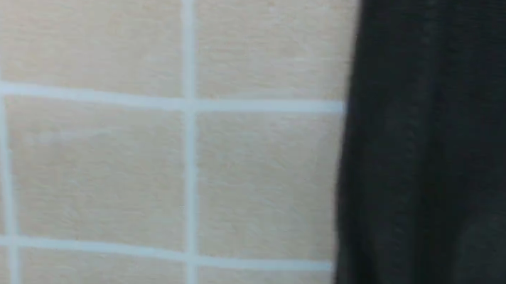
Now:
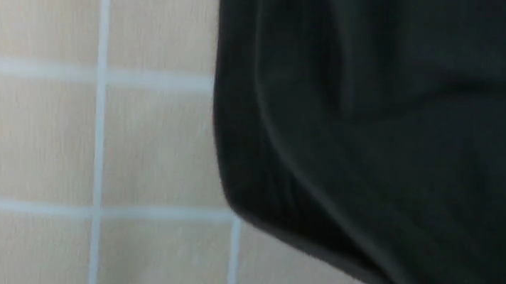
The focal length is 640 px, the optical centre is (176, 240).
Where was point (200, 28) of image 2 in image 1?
out of view
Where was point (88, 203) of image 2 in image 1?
out of view
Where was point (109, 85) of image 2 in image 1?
out of view
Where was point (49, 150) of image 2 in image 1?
out of view
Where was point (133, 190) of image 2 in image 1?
out of view
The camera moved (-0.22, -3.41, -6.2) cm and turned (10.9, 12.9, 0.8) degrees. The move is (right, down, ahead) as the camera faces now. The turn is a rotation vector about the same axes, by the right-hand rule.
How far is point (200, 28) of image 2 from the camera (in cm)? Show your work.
Match in image 1: out of view, so can't triangulate
Depth ≈ 20.0 cm
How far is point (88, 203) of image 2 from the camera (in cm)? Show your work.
Match in image 1: out of view, so can't triangulate
Depth ≈ 20.9 cm
